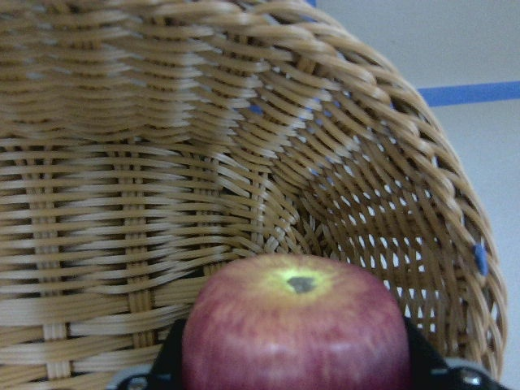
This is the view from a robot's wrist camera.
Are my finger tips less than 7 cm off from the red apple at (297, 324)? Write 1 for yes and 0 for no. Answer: 1
